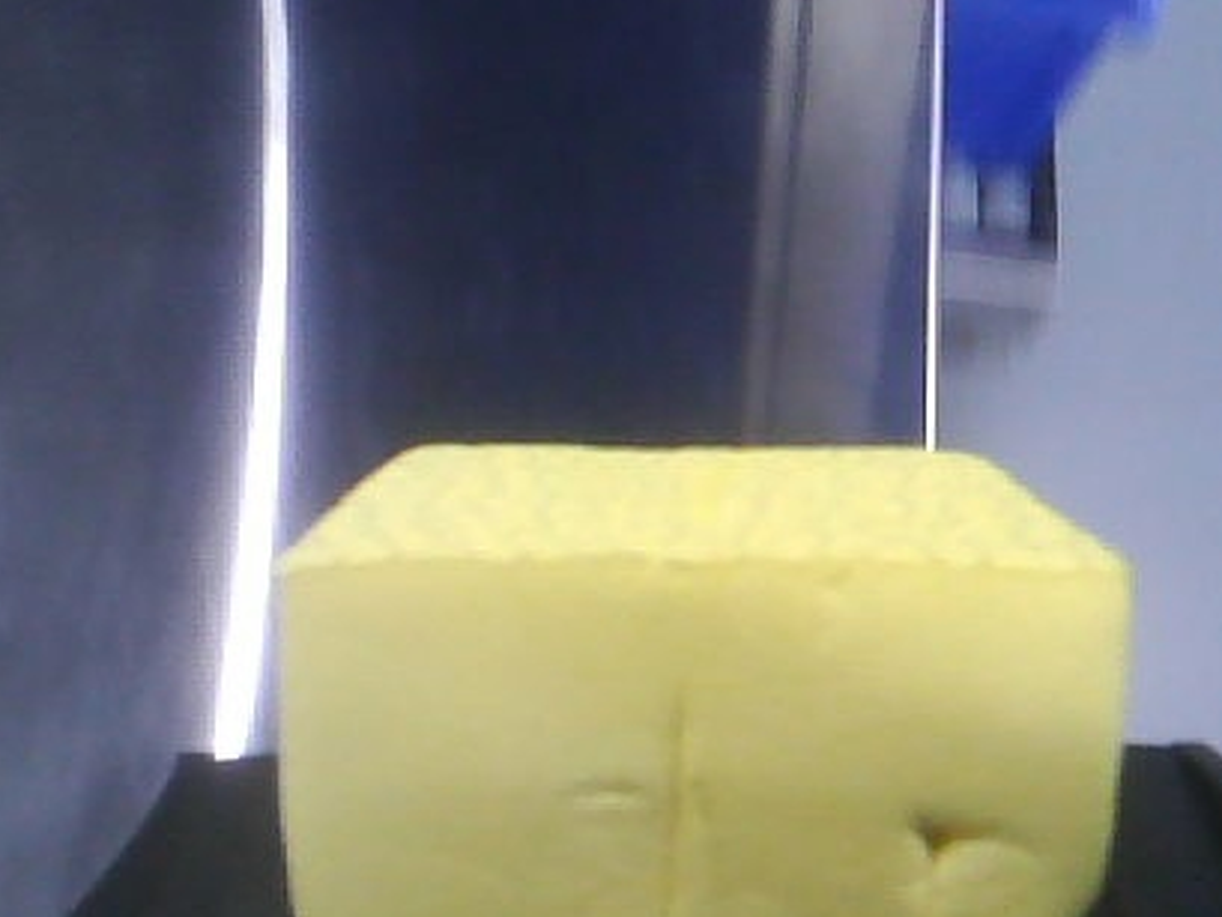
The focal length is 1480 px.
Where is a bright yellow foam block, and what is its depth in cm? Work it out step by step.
Pixel: (703, 760)
Edges: (288, 831), (1106, 831)
Size in pixels = 1106 - 288 = 818 px
Actual size ≈ 5.2 cm
Distance = focal length * actual size / size in pixels = 1480 * 5.2 / 818 = 9.4 cm
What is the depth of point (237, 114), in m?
0.319
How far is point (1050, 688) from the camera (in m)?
0.092
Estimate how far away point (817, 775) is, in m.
0.093
